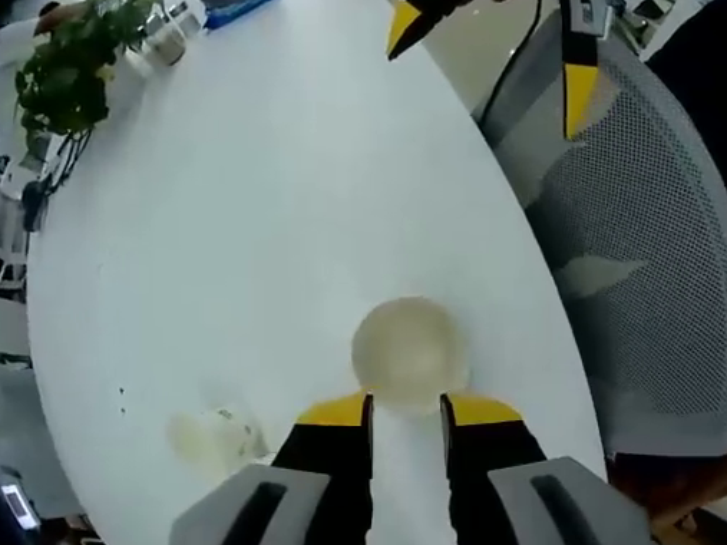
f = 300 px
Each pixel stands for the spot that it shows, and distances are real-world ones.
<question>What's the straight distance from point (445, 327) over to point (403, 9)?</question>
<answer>22.5 centimeters</answer>
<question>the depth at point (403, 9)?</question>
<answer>15.6 centimeters</answer>
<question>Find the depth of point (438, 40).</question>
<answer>122.1 centimeters</answer>
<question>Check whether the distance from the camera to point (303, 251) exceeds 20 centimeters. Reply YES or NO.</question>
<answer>YES</answer>
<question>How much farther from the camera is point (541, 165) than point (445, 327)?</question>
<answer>8.4 centimeters</answer>
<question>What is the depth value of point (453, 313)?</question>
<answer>27.3 centimeters</answer>
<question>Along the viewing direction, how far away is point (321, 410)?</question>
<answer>9.6 centimeters</answer>
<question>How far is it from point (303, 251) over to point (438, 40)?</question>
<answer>156.2 centimeters</answer>
